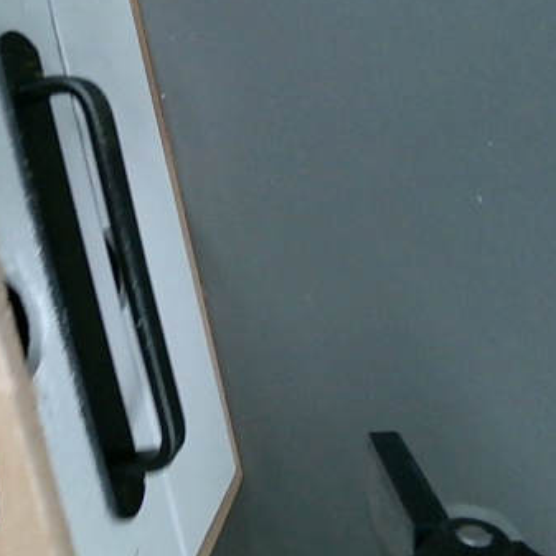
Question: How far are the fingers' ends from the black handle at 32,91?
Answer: 0.159 m

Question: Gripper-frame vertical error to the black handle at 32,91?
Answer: 0.110 m up

